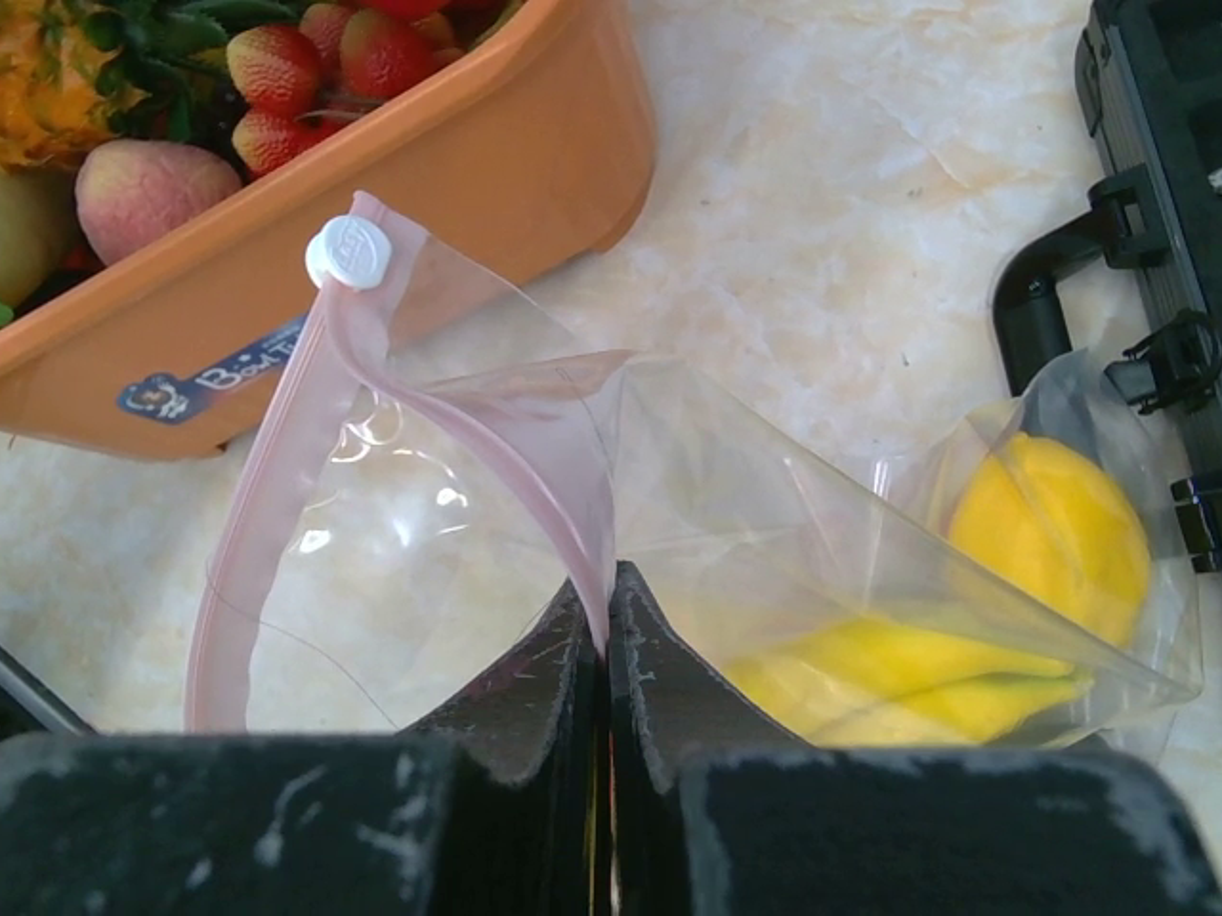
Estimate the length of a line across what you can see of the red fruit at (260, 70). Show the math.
Actual size ≈ 3.8 cm
Edge pixels: (228, 70), (319, 70)
Size in pixels = 319 − 228 = 91 px
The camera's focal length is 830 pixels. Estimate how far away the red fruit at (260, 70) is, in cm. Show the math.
Depth = focal length × actual size ÷ size in pixels = 830 × 3.8 ÷ 91 = 34.7 cm
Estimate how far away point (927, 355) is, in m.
0.369
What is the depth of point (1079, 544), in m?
0.274
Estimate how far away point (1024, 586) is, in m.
0.275
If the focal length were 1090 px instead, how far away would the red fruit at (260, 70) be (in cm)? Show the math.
Depth = focal length × actual size ÷ size in pixels = 1090 × 3.8 ÷ 91 = 45.5 cm
